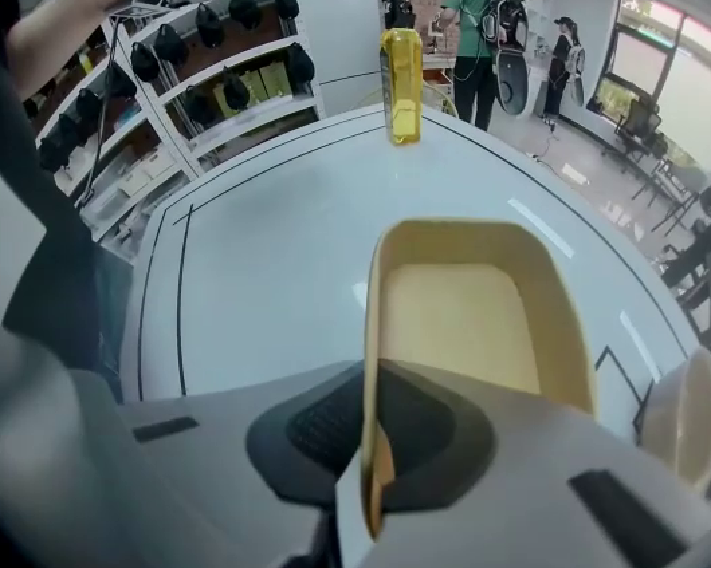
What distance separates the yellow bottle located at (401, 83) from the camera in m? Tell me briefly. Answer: The camera is 0.167 m from the yellow bottle located at (401, 83).
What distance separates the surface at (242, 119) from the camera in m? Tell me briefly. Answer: The camera is 1.062 m from the surface at (242, 119).
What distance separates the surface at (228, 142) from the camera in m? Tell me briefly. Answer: The camera is 1.598 m from the surface at (228, 142).
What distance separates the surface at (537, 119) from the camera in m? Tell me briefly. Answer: The camera is 1.607 m from the surface at (537, 119).
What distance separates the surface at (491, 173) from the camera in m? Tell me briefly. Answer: The camera is 0.189 m from the surface at (491, 173).
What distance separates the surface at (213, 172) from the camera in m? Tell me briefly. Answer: The camera is 0.312 m from the surface at (213, 172).
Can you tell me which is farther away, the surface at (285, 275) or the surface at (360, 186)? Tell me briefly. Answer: Looks like the surface at (360, 186).
